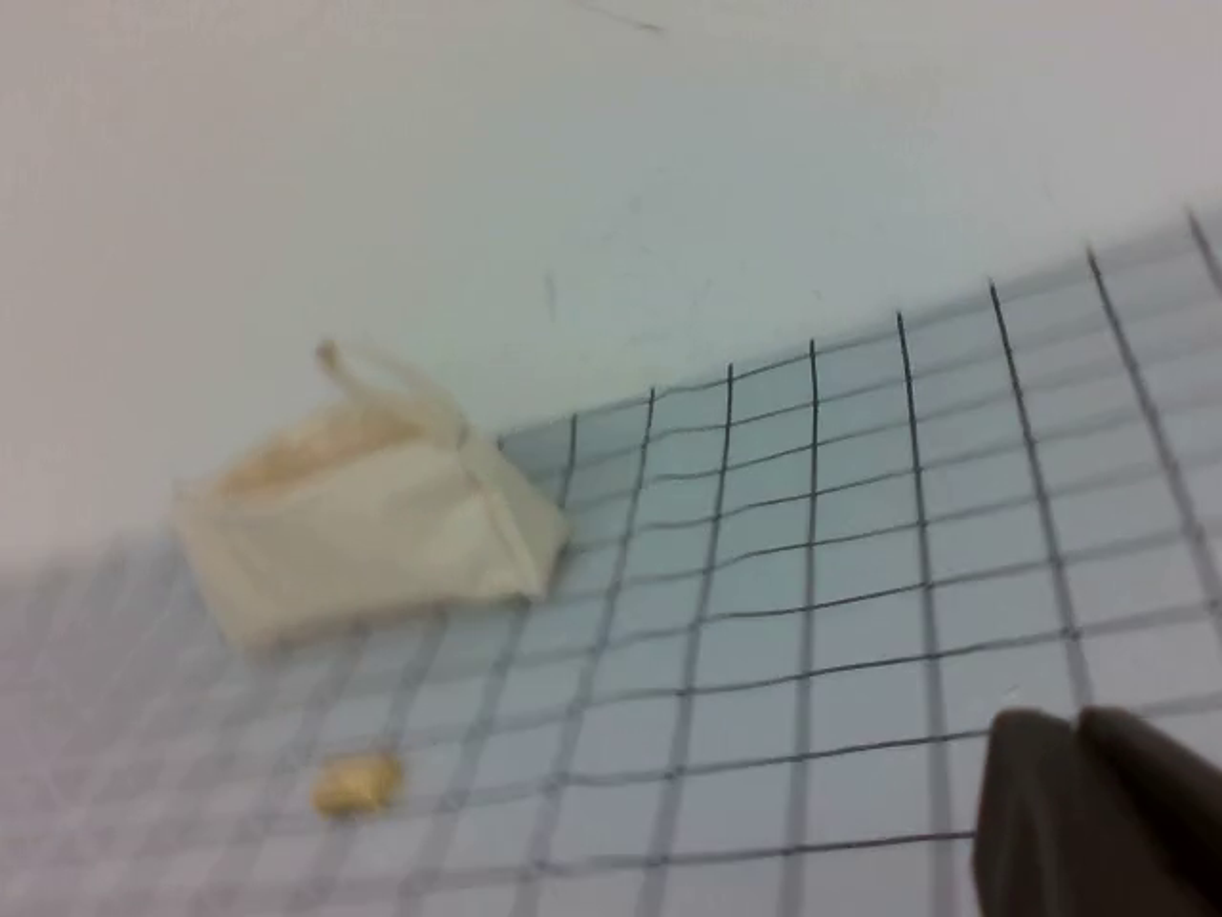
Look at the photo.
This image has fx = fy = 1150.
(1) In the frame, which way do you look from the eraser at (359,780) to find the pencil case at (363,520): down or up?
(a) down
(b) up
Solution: b
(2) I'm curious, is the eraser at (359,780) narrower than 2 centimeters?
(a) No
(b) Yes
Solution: a
